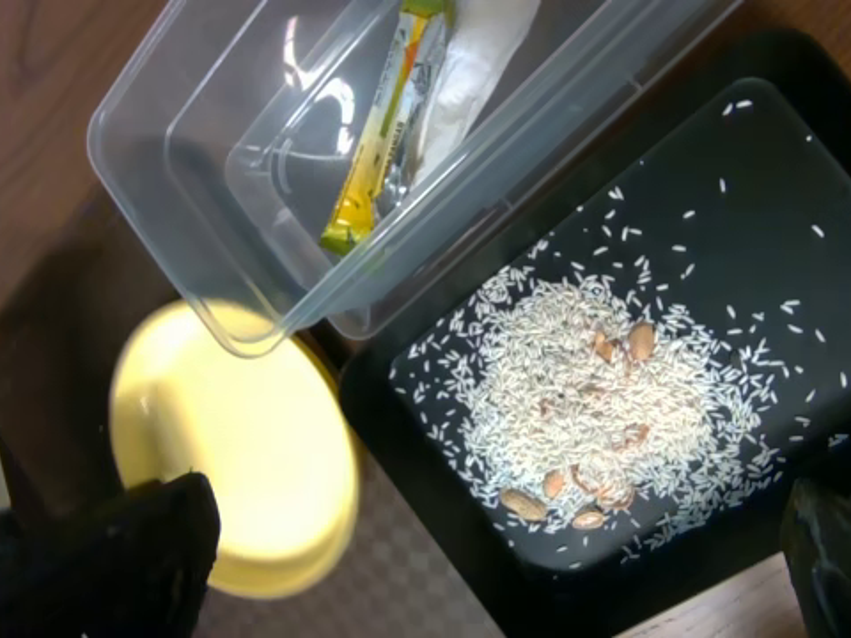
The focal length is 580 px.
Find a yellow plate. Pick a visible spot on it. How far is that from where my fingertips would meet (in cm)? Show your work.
Where the fingertips would meet: at (491, 528), depth ≈ 9.5 cm
Yellow plate: at (220, 415), depth ≈ 36.9 cm
Forward = object depth - fingertip depth = 36.9 - 9.5 = 27.4 cm
Right of the fingertips ≈ -17.5 cm
Down from the fingertips ≈ 2.9 cm
Straight-line distance = sqrt(forward^2 + right^2 + down^2) = sqrt(27.4^2 + (-17.5)^2 + 2.9^2) = 32.6 cm
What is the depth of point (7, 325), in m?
0.419
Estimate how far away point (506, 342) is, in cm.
30.9
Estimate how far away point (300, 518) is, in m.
0.361
